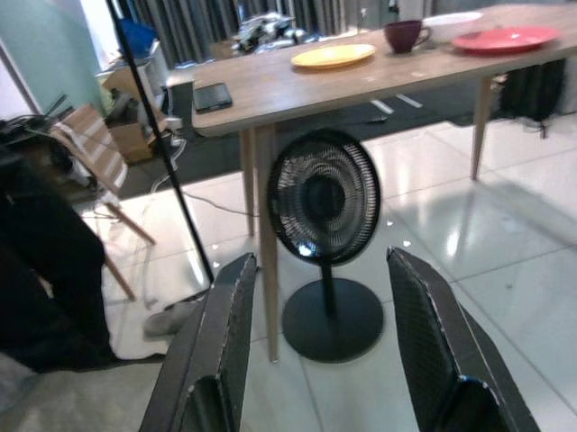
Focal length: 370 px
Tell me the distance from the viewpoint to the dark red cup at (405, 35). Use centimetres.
84.8 centimetres
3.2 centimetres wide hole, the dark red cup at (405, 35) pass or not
no
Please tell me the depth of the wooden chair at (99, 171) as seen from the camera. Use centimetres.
111.2 centimetres
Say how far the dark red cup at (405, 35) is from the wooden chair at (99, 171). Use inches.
36.4 inches
